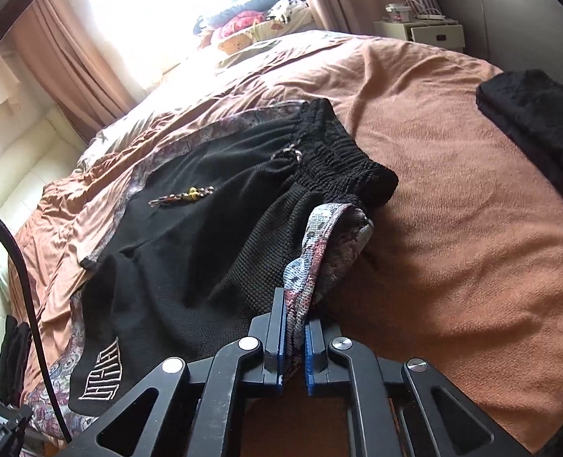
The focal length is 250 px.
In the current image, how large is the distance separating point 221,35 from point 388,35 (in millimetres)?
1033

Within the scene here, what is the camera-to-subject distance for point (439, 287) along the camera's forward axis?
0.128 meters

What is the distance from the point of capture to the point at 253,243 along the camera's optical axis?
149 millimetres

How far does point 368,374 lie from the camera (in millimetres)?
63

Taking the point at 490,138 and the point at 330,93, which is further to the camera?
the point at 330,93

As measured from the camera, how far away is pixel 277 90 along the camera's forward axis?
41.2 cm

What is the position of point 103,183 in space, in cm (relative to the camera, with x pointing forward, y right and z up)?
(63.5, -54.8, 14.3)

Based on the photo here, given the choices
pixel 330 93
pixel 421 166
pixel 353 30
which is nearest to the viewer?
pixel 421 166

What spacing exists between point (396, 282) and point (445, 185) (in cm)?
9.2

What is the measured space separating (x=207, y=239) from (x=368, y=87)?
0.302m

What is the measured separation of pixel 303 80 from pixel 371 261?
14.47 inches

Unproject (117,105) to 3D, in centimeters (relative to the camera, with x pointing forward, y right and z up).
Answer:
(135.0, -115.2, 86.5)

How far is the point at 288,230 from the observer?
144mm

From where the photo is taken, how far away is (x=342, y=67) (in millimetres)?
377

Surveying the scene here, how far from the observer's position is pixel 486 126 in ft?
0.614

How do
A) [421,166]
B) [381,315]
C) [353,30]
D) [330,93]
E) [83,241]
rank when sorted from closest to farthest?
1. [381,315]
2. [421,166]
3. [330,93]
4. [83,241]
5. [353,30]

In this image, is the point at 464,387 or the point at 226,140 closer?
the point at 464,387

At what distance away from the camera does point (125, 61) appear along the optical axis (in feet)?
3.778

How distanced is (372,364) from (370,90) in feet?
1.150

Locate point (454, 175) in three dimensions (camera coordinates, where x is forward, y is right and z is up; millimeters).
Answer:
(170, 140, 45)

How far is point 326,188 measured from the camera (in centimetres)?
15.5

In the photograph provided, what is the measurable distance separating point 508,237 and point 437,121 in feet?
0.521
